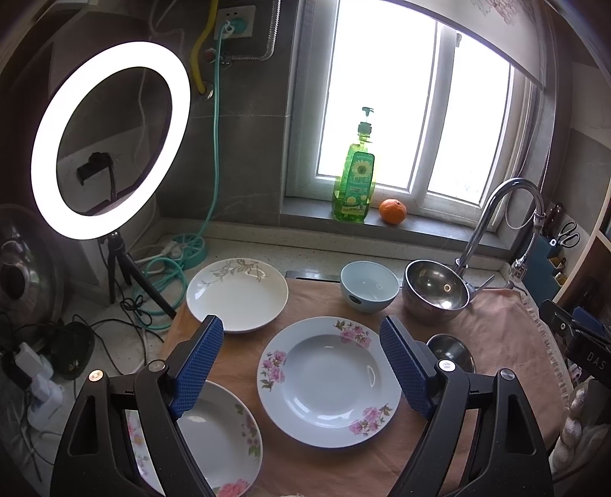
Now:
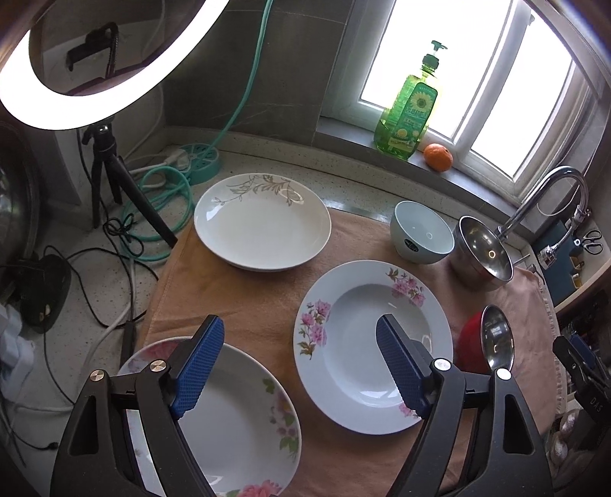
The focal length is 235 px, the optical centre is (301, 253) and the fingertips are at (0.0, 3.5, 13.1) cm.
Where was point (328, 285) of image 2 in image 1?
[284, 339]
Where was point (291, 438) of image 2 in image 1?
[255, 446]
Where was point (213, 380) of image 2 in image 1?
[199, 405]
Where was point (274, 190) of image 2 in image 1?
[247, 270]
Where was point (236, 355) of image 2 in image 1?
[216, 388]
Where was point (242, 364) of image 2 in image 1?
[219, 394]
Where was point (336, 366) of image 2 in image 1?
[294, 397]
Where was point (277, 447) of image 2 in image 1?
[247, 453]
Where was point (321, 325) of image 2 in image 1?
[278, 368]
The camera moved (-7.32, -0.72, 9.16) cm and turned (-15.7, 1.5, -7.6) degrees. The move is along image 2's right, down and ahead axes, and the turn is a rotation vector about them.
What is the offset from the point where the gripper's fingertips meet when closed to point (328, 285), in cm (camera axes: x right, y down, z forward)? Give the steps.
Same point in image 1: (284, 339)
Lens distortion: small
Without the rotation = (284, 339) rotated by (15.7, -1.5, 7.6) degrees = (272, 268)
Shift in x = 272 − 328 = -56 px
Pixels from centre = 272 − 301 = -29 px
Depth = (focal length × move right − pixels from centre × move ahead) / shift = (235 × (-7.32) − (-29) × 9.16) / (-56) = (-1720.2 − (-265.64)) / (-56) = -1454.56 / (-56) = 26.0 cm
Right of the camera = (x − centre x) × depth / focal length = (328 − 301) × 26.0 / 235 = 3.0 cm
Down from the camera = (y − centre y) × depth / focal length = (285 − 253) × 26.0 / 235 = 3.5 cm
Offset = (right, down, depth) − fingertips = (3.0, 3.5, 26.0) − (0.0, 3.5, 13.1) = (3.0, 0.0, 12.9) cm
Between the fingers? no
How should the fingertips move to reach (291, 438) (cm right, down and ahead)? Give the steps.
Same point in image 1: (255, 446)
Lens distortion: too large to triangulate
Depth by eye ≈ 15.3 cm
Right of the camera ≈ -0.8 cm
Down from the camera ≈ 15.6 cm
Offset = (right, down, depth) − fingertips = (-0.8, 15.6, 15.3) − (0.0, 3.5, 13.1) = (-0.8, 12.1, 2.2) cm
Between the fingers? no
